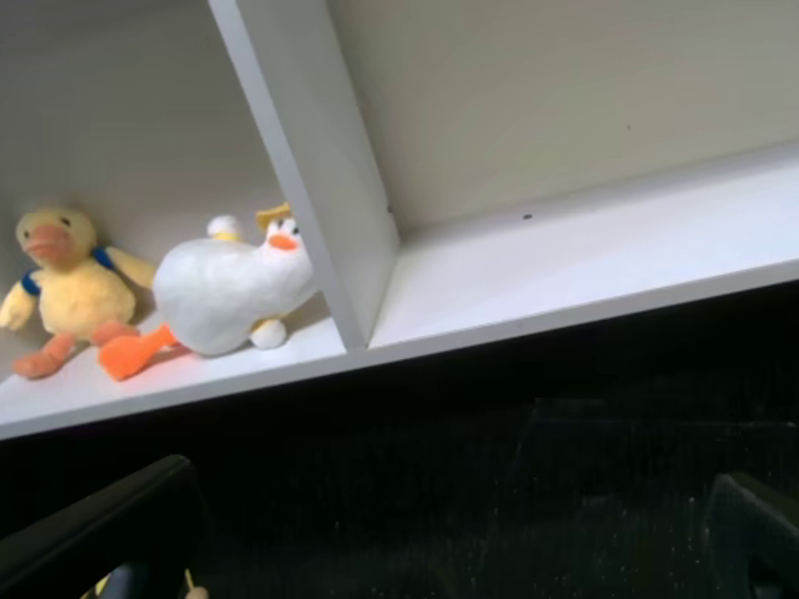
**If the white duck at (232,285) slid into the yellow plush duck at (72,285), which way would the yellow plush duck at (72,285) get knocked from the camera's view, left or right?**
left

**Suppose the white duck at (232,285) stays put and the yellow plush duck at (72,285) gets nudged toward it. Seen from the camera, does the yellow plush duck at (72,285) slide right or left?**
right

